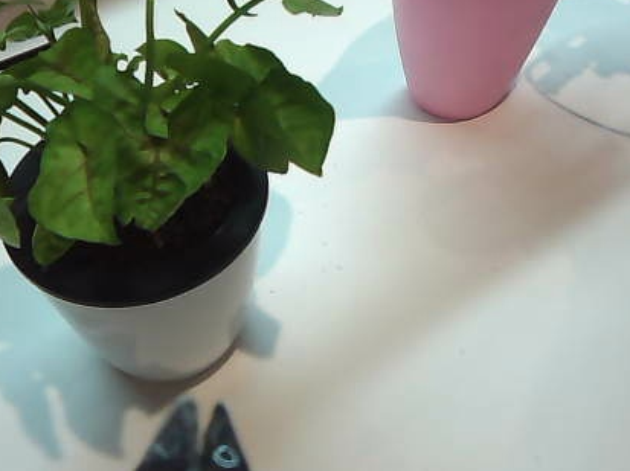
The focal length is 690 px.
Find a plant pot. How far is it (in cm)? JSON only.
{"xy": [160, 310], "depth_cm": 31.4}
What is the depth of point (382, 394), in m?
0.401
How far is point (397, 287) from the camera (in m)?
0.450
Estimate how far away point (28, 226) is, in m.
0.332
